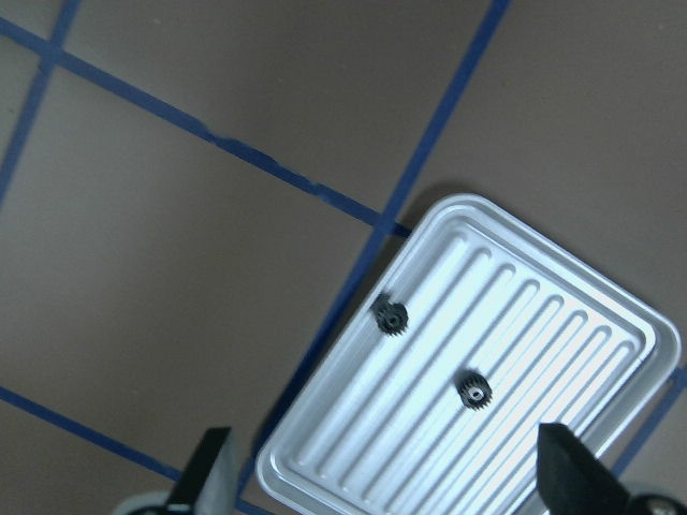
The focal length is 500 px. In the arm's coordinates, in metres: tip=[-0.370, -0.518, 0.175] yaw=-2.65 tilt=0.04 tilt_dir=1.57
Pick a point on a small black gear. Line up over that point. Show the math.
Small black gear: at (390, 315)
Spot straight below the gripper: (369, 305)
Error right in the image ≈ 0.014 m
Error up in the image ≈ -0.006 m
Image right, in the arm's axes = (cos(yaw), sin(yaw)) = (cos(-2.65), sin(-2.65)) = (-0.882, -0.472)
Image up, in the arm's axes = (-sin(yaw), cos(yaw)) = (0.472, -0.882)
Move = error right × image right + error up × image up = 0.014 × (-0.882, -0.472) + (-0.006) × (0.472, -0.882) = (-0.015, -0.001) m
Goal = tip + move = (-0.370, -0.518) + (-0.015, -0.001) = (-0.385, -0.519) m
Length of the move = √((-0.015)² + (-0.001)²) = 0.015 m
Lined up before moving (within 0.02 m)? 0.015 < 0.02, so yes
